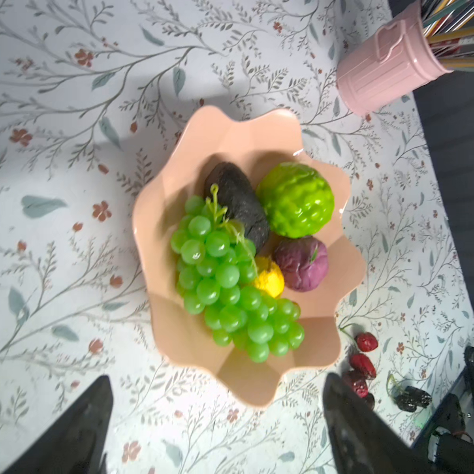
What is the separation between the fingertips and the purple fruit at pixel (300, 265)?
0.189 m
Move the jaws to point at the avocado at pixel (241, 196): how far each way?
0.025 m right, then 0.011 m up
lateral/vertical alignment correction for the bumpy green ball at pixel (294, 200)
0.074 m right, then 0.007 m up
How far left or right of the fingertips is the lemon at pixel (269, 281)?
0.052 m right
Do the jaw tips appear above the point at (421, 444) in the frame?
yes
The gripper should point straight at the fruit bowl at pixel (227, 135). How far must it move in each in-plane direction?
0.014 m right, then 0.055 m up
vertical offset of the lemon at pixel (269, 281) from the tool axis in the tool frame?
0.055 m down
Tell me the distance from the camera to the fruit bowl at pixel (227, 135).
0.254 m
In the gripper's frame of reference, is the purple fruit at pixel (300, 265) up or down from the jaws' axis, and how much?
0.053 m down
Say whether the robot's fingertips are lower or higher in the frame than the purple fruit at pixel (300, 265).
lower
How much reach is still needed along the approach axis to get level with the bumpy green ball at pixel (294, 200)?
0.168 m
